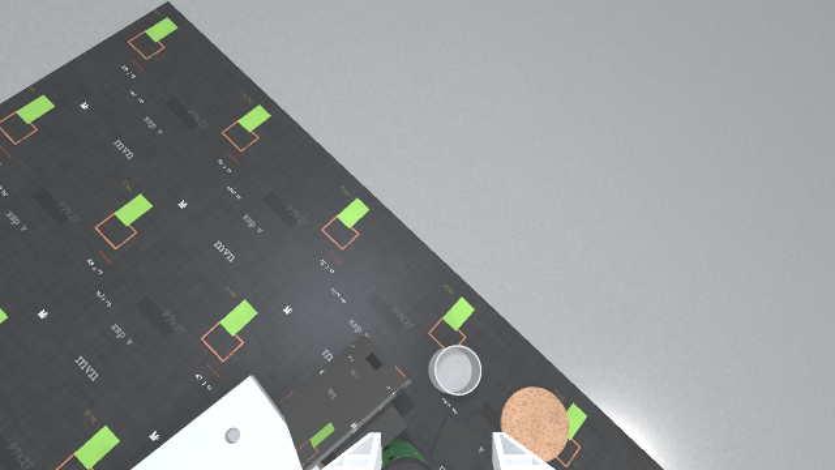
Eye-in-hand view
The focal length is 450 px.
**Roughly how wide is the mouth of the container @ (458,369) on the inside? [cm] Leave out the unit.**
5.2

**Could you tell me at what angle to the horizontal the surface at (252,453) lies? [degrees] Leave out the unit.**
0

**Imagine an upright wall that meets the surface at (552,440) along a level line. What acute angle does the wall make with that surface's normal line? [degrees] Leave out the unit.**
0

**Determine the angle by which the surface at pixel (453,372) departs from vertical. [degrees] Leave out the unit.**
90

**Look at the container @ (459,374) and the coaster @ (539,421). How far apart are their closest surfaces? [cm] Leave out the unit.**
5.1

